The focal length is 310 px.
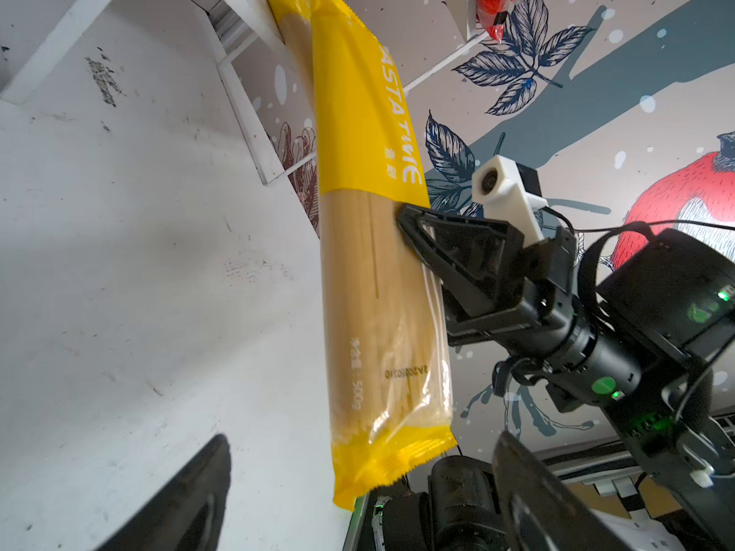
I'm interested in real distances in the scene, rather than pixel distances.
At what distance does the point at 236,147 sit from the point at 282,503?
0.411 meters

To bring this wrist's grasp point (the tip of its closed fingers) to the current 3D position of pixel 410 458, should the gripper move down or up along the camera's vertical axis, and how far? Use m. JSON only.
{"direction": "down", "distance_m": 0.041}

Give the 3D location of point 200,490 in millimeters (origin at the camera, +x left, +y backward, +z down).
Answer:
(41, -77, 50)

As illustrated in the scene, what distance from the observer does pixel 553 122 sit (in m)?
0.499

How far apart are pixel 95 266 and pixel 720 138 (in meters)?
0.763

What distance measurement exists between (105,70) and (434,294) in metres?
0.362

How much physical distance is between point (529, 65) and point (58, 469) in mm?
669

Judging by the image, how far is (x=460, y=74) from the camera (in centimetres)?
51.6

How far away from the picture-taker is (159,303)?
0.803 feet

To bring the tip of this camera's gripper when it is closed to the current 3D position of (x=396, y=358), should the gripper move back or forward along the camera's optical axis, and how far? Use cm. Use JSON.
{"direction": "forward", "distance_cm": 7.3}

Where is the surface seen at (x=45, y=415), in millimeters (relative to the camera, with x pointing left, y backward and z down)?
(173, -163, 70)

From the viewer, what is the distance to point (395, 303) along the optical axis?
0.176 meters

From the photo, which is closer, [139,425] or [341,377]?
[341,377]

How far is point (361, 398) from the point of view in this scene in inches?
6.06

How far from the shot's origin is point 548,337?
0.198m

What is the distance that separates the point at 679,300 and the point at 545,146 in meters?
0.390

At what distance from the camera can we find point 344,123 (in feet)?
0.628

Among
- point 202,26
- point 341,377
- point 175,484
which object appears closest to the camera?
point 175,484

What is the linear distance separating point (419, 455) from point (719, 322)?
20.3cm

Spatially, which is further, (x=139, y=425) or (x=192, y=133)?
(x=192, y=133)

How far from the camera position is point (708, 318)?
195 millimetres

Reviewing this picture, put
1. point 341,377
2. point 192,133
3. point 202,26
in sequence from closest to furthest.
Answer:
point 341,377
point 192,133
point 202,26

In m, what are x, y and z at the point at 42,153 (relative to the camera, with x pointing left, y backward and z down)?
(0.228, -0.210, -0.080)

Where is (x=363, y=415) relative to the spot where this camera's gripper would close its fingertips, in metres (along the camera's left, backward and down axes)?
(-0.001, -0.057, 0.015)

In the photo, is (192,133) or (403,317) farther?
(192,133)

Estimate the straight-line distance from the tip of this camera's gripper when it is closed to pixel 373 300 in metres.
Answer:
0.083

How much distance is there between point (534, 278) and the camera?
18.6cm
